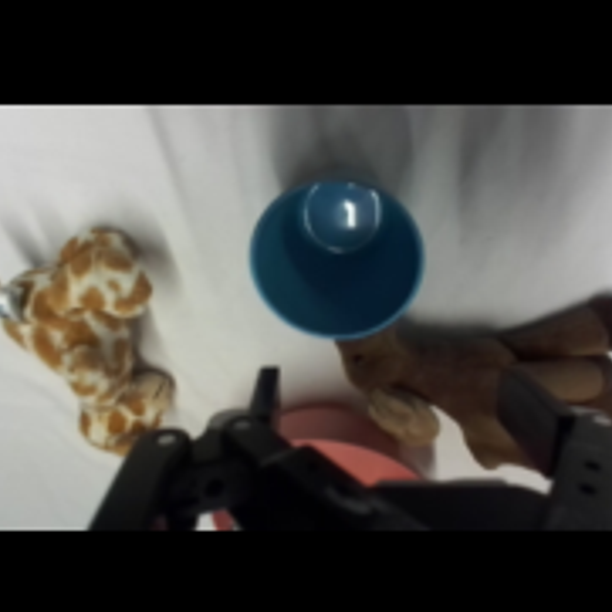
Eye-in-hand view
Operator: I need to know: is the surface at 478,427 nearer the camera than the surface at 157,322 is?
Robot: yes
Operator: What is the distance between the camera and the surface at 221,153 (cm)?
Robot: approximately 24.8 cm
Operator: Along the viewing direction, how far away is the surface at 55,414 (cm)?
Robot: approximately 37.3 cm
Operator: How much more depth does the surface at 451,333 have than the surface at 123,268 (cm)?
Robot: approximately 4.4 cm
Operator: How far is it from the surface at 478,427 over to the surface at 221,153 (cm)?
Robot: approximately 23.2 cm
